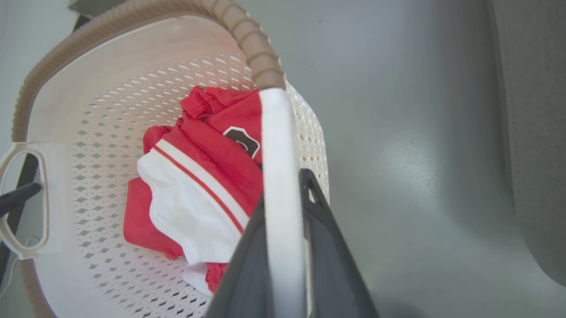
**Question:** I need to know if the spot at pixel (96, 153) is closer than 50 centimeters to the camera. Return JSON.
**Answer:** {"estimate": true}

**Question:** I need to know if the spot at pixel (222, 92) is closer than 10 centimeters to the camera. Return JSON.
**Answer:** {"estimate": false}

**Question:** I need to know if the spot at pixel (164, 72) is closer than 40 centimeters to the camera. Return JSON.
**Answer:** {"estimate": true}

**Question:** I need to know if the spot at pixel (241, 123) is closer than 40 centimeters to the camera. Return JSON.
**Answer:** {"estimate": true}

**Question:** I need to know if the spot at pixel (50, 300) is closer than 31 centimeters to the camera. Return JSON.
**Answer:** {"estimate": true}

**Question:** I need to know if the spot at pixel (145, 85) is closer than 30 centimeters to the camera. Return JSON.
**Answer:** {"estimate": true}

